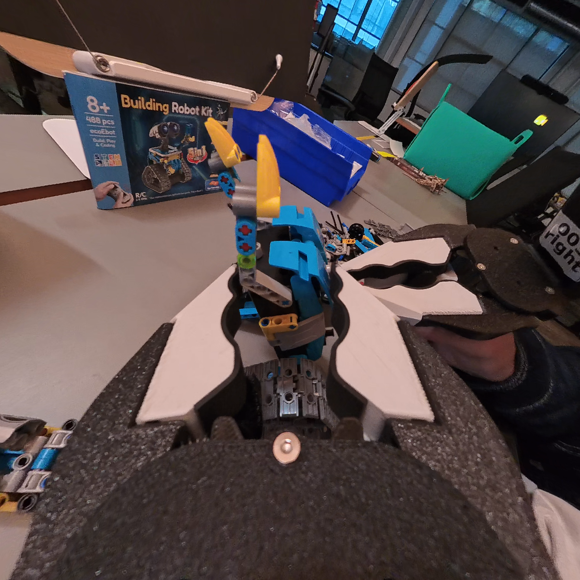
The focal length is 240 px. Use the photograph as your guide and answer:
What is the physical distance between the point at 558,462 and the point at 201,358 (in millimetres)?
438

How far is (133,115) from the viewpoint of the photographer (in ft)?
0.849

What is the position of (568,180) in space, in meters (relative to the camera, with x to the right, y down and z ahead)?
(0.817, -0.323, 0.715)

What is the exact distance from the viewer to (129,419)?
0.198 ft

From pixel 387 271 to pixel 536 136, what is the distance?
6910 mm

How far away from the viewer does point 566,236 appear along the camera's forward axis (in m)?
0.154

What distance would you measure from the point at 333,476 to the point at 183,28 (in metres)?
0.410

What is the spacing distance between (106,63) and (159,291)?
214 millimetres

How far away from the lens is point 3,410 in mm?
157

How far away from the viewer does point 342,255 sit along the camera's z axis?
0.418m

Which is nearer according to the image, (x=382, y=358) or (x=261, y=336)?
(x=382, y=358)

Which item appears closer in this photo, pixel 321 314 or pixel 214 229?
pixel 321 314

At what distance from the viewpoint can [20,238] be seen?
0.232m

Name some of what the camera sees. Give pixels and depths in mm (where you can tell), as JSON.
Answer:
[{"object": "blue bin", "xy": [298, 157], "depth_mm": 497}, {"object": "small sub-assembly", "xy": [25, 464]}, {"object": "toy robot model", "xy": [298, 260], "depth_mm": 125}, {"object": "grey table", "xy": [110, 282], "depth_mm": 239}]

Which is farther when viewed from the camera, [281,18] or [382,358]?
[281,18]

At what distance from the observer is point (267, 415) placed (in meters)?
0.158

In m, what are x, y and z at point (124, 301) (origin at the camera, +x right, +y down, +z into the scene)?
(-0.159, 0.011, 0.233)

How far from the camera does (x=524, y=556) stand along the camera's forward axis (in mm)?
41
